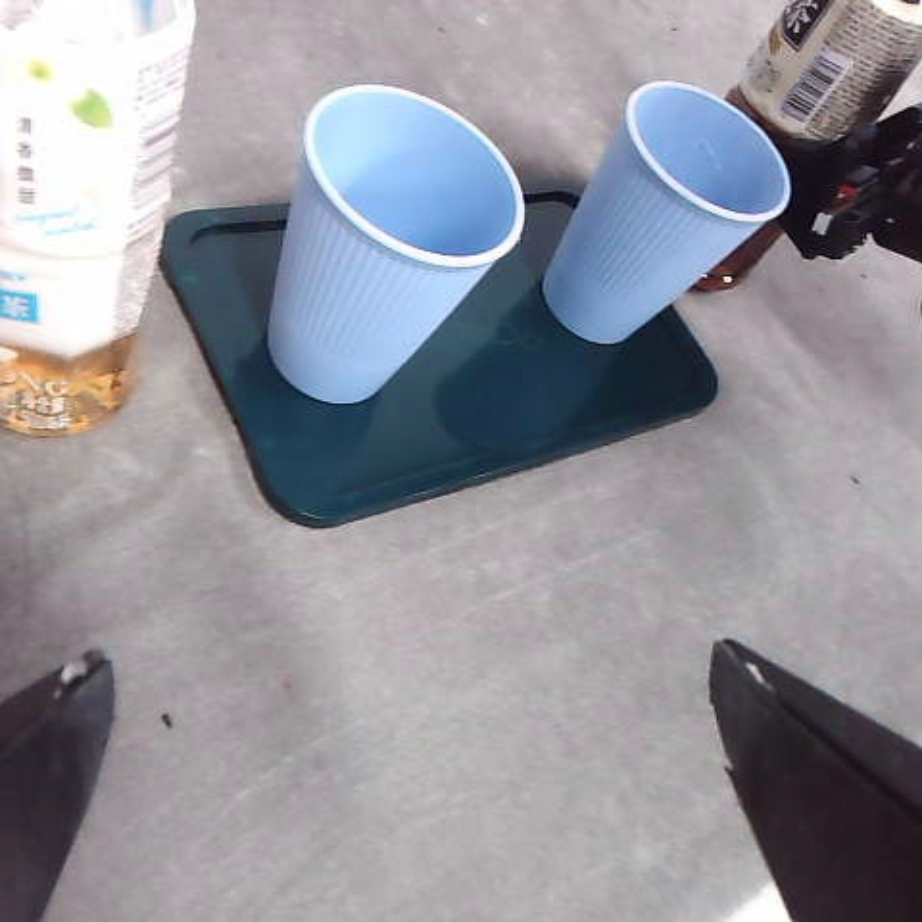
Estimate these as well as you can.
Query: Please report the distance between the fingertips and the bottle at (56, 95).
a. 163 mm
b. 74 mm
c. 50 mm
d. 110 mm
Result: a. 163 mm
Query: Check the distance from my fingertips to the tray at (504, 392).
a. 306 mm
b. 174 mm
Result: a. 306 mm
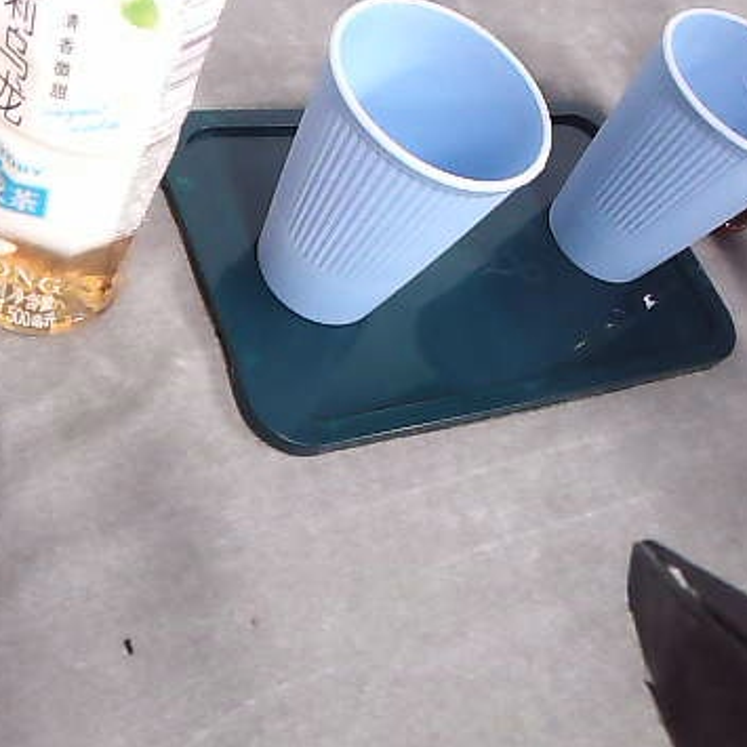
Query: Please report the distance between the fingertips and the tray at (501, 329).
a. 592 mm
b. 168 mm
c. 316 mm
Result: c. 316 mm
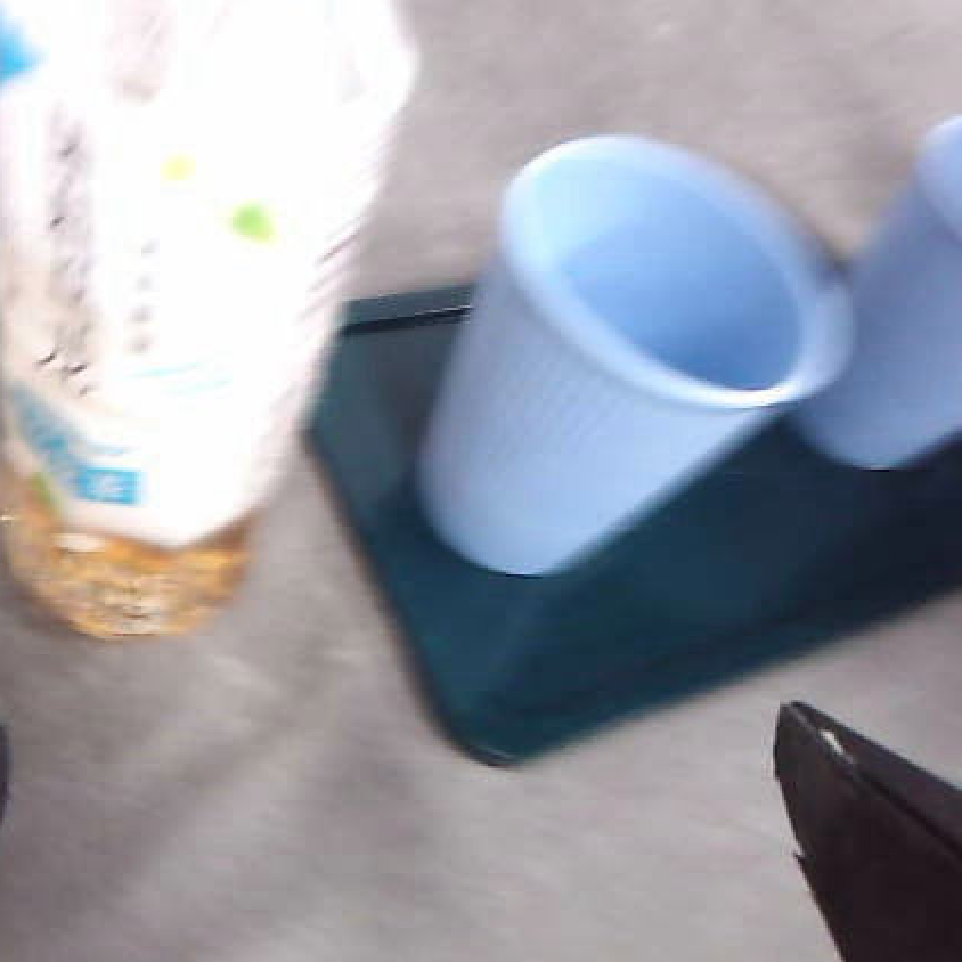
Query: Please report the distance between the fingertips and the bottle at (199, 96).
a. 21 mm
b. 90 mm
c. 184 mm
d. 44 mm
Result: b. 90 mm
